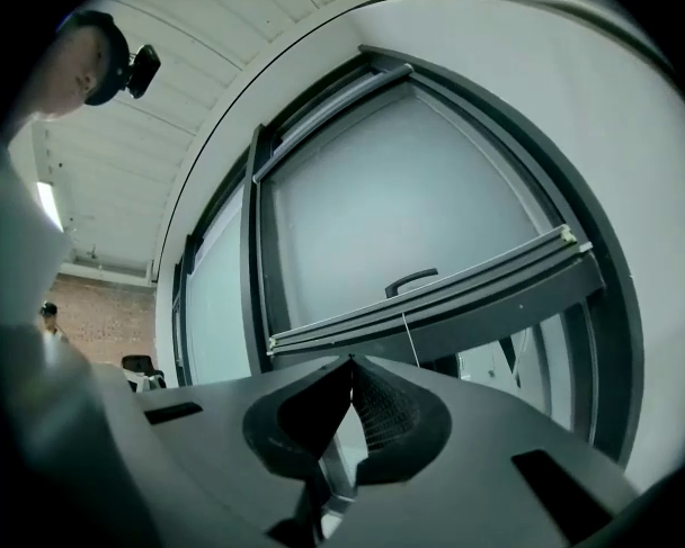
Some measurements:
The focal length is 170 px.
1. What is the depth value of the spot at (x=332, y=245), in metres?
about 0.523 m
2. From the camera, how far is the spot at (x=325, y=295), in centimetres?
about 51.0 cm
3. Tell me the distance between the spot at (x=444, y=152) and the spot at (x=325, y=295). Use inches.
about 21.6 in
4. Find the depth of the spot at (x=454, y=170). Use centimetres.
about 35.1 cm
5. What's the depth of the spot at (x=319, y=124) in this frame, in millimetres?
about 546 mm
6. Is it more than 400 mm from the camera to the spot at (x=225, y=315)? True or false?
true
